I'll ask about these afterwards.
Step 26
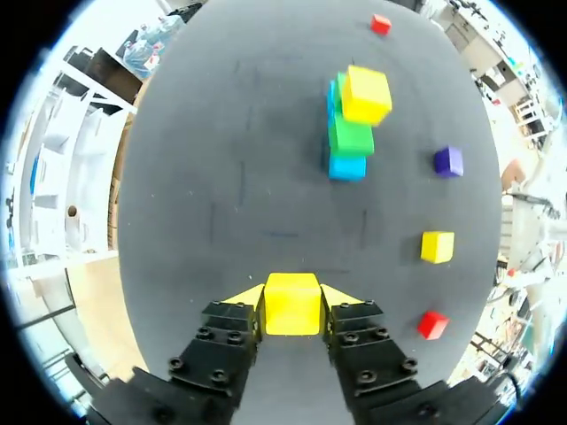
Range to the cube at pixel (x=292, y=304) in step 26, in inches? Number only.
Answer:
3.6
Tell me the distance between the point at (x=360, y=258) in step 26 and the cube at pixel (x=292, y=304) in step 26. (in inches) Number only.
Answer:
4.8
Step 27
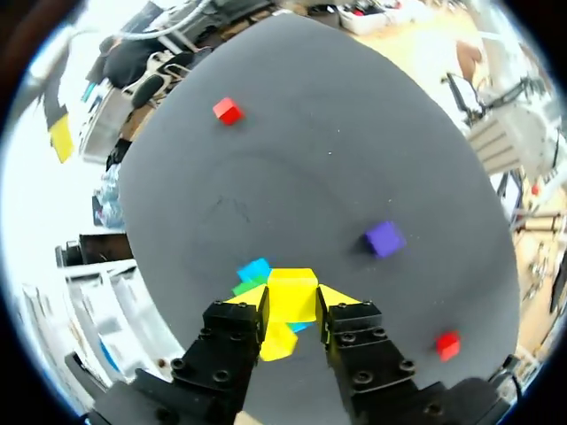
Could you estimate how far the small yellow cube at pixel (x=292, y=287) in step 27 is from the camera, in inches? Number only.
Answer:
4.2
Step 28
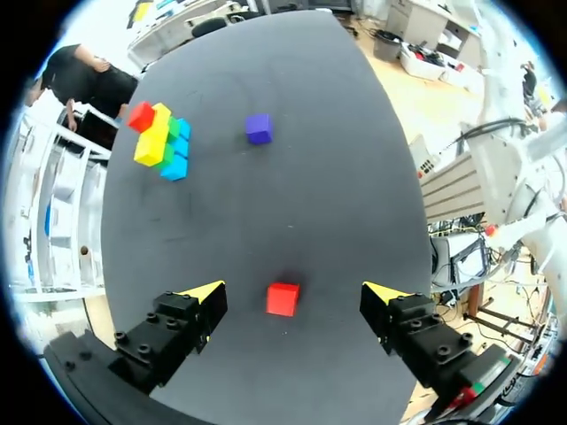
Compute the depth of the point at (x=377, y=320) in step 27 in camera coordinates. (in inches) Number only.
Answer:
2.6
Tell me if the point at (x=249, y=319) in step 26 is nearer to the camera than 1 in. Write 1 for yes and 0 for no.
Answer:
0
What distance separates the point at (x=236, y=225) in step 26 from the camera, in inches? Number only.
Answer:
7.5
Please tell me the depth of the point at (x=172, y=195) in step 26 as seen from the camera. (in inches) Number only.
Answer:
7.5
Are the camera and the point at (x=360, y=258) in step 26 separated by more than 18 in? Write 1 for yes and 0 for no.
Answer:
0
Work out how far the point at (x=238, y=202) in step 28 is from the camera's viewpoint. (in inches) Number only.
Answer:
9.4
